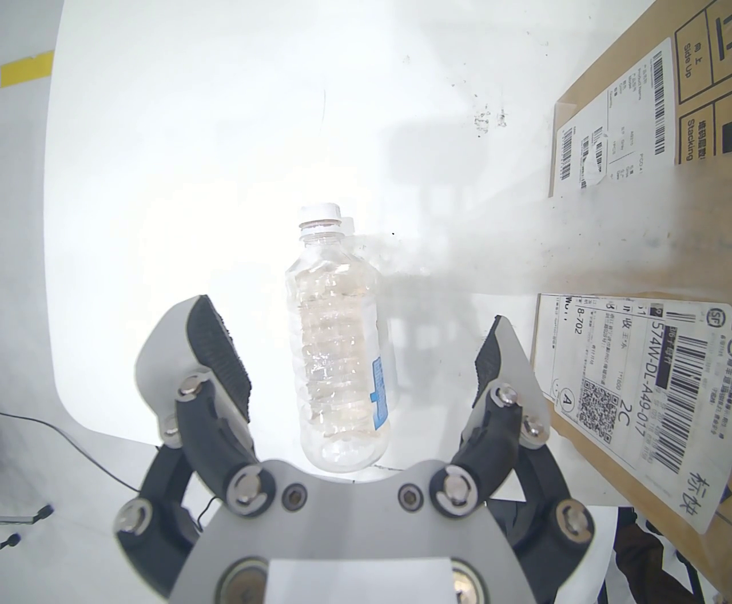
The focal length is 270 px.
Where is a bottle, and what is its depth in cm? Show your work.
Position in the image: (337, 343)
Edges: (324, 203), (353, 471)
Span in pixels = sqrt((353 - 324)^2 + (471 - 203)^2) = 270 px
Actual span: about 18.0 cm
Distance = focal length * actual span / span in pixels = 270 * 18.0 / 270 = 18.0 cm
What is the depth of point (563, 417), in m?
0.172
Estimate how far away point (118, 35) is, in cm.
21.6
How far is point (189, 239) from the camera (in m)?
0.237
